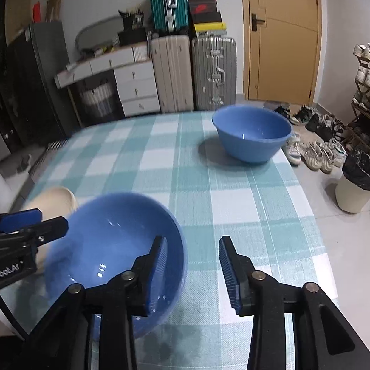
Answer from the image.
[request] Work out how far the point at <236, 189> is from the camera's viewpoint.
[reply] 0.33 meters
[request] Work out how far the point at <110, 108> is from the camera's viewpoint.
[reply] 1.59 meters
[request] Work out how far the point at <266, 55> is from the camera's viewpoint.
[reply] 1.48 meters
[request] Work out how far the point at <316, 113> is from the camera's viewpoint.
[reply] 1.40 meters
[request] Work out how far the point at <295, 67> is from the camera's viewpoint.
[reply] 1.50 meters
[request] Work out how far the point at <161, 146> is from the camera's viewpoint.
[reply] 0.46 meters
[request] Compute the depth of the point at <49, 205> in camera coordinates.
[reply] 0.33 meters
